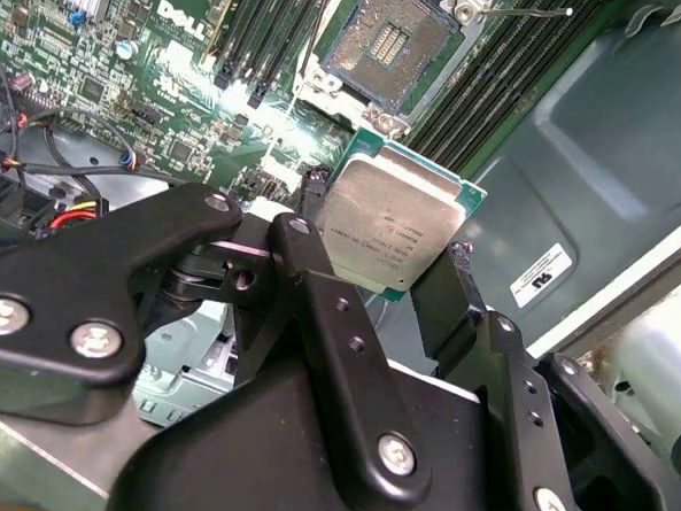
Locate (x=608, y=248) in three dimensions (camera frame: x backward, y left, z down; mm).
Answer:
(-171, -102, -3)

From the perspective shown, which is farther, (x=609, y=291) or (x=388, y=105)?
(x=388, y=105)

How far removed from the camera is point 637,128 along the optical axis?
191mm

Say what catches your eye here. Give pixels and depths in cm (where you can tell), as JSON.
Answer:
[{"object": "cpu", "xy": [400, 227], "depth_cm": 14.6}, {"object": "thin wire lever", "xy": [532, 12]}]

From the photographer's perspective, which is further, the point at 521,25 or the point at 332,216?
the point at 521,25

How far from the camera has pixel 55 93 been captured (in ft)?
0.875

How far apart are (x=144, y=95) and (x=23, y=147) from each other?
86mm

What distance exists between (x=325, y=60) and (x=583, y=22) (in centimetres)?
13.8

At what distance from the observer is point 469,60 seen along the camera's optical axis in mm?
250

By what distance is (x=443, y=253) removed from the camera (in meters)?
0.151

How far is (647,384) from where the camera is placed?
1.161 feet

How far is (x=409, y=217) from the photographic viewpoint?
0.144m

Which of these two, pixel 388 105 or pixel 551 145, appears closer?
pixel 551 145

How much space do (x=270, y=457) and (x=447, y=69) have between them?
0.793ft

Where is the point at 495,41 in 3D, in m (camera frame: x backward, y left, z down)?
(-0.242, -0.084, -0.115)

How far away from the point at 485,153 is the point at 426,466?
248 mm

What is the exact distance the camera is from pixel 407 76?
253 millimetres

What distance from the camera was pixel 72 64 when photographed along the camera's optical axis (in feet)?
0.843
